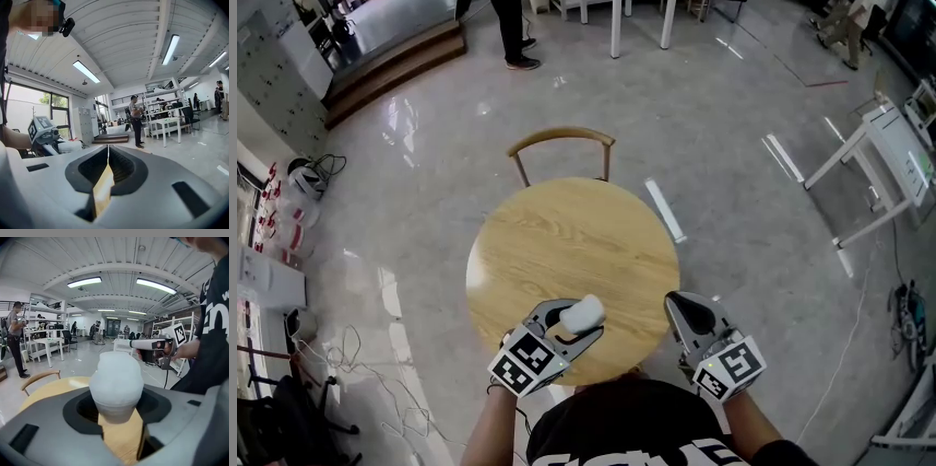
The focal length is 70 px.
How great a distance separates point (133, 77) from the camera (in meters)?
3.07

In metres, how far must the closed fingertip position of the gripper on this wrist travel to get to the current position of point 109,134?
3.88

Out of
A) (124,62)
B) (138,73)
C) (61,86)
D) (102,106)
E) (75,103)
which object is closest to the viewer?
(124,62)

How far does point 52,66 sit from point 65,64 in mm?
424

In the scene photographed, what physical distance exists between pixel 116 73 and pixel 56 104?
305.8cm

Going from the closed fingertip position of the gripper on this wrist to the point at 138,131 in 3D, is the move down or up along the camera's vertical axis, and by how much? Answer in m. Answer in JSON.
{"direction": "down", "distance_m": 0.490}

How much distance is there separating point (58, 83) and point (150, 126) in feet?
14.27

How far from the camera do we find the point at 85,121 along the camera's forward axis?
316.6cm

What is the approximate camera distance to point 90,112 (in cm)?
370.9

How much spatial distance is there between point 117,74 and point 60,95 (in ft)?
9.45

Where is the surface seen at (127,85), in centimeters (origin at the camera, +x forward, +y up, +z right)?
(351.7, 160.4, 71.8)

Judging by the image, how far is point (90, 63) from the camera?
1792 millimetres

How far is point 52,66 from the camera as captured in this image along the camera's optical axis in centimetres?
132.0

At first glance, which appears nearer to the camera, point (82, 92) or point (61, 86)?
point (61, 86)

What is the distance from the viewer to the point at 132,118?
7.086 ft

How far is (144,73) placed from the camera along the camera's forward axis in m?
2.88

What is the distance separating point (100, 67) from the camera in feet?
6.37

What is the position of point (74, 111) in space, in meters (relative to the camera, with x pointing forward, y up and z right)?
(2.884, 0.156, -1.880)

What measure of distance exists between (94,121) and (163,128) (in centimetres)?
341.3

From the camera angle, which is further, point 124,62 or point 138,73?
point 138,73

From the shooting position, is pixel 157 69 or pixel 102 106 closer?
pixel 157 69

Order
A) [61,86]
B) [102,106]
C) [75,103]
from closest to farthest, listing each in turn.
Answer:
[61,86]
[75,103]
[102,106]

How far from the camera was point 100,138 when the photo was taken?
3.45m

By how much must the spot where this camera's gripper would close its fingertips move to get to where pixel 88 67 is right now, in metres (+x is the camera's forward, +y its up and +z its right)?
(1.813, 1.683, -0.857)

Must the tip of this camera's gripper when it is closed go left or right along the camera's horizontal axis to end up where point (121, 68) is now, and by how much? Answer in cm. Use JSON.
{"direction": "right", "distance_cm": 30.2}

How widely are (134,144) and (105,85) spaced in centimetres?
319.6

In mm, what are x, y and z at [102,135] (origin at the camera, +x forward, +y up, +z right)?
(3850, -1237, -689)
